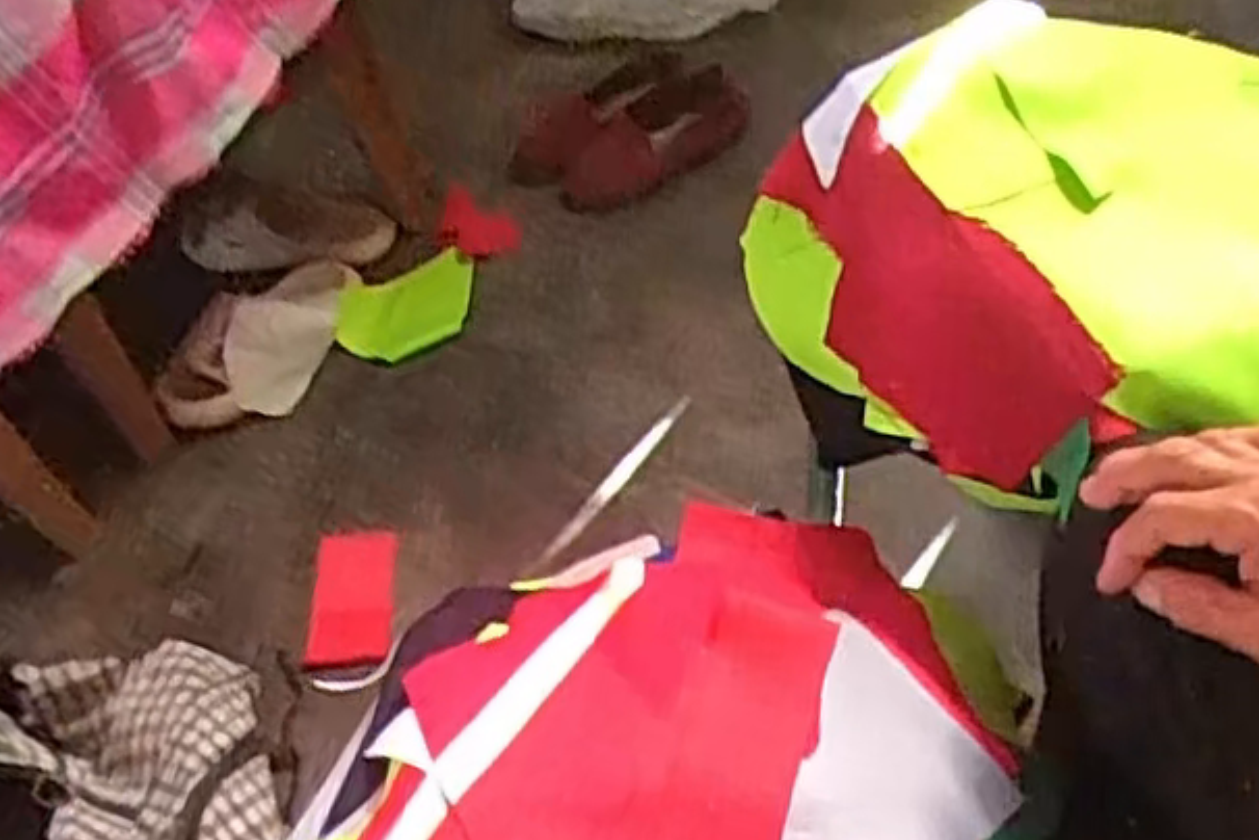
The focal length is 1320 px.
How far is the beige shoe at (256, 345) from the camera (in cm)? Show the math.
Edges: (319, 261), (200, 429)
Actual span across the line of sight ≈ 21.2 cm
Apparent span = √((319 - 200)² + (429 - 261)²) = 206 px
Depth = focal length · actual span / apparent span = 1320 · 21.2 / 206 = 135.8 cm
